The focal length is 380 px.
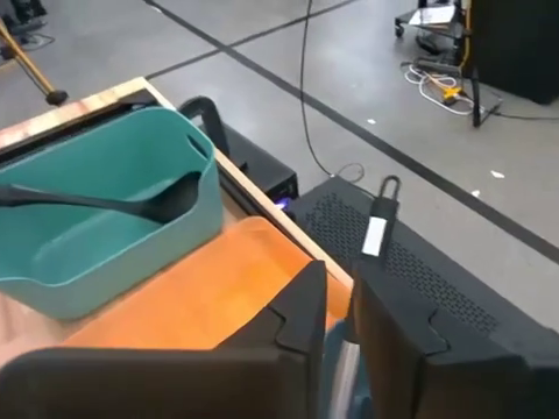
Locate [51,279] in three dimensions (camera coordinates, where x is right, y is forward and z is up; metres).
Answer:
(-0.290, 0.504, -0.090)

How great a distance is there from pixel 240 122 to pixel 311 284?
2.263 metres

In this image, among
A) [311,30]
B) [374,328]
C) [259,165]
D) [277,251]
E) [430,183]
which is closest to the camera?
[374,328]

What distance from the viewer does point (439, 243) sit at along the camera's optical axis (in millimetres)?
1468

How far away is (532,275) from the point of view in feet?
4.314

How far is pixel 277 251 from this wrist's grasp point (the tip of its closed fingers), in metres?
0.340

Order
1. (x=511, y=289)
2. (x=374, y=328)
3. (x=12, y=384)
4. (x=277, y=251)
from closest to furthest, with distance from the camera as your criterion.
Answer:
(x=12, y=384) → (x=374, y=328) → (x=277, y=251) → (x=511, y=289)

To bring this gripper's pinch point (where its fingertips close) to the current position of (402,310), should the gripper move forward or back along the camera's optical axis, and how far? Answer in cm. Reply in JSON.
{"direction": "back", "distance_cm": 3.5}

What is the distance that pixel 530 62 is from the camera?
1892 mm

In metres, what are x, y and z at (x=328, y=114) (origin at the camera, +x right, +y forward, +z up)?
(0.294, 2.194, 0.555)

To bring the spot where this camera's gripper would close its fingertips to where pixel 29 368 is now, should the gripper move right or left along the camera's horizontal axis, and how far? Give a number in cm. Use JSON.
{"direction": "left", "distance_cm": 4.2}

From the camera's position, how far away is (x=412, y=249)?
646 millimetres

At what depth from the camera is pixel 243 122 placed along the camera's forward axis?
7.435 feet

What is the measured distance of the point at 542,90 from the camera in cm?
193.5

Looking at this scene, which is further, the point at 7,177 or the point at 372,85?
the point at 372,85

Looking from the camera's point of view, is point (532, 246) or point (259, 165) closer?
point (259, 165)

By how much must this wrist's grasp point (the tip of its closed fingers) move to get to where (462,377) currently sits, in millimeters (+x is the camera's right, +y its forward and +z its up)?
(4, -61, -3)

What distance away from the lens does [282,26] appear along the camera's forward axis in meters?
3.144

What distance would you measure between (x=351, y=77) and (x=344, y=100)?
11.22 inches

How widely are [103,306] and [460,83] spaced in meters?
2.315

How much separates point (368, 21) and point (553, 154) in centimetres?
189.8

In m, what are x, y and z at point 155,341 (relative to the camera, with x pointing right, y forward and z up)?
(-0.136, 0.426, -0.146)

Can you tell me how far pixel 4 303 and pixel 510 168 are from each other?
1.890 m

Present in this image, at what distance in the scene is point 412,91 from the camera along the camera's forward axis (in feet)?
7.309

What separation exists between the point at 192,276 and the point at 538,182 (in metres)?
1.739

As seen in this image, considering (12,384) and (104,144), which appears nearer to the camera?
(12,384)

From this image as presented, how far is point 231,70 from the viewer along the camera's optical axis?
2.732 metres
